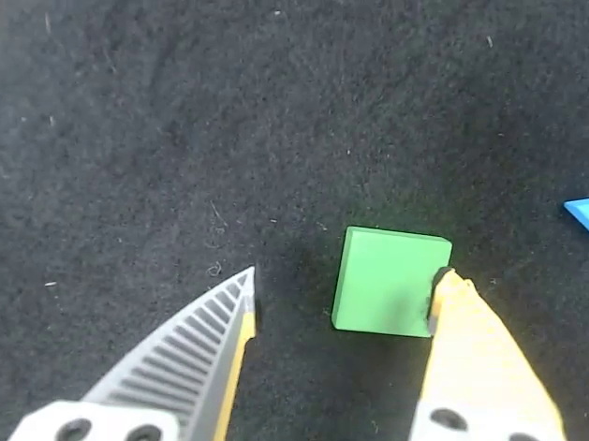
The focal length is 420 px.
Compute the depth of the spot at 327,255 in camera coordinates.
156 mm
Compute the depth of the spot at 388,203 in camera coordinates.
155 mm
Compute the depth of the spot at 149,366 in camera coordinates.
89 mm
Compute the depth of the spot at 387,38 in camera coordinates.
145 mm
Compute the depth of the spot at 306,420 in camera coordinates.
167 mm
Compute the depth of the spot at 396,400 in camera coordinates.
170 mm
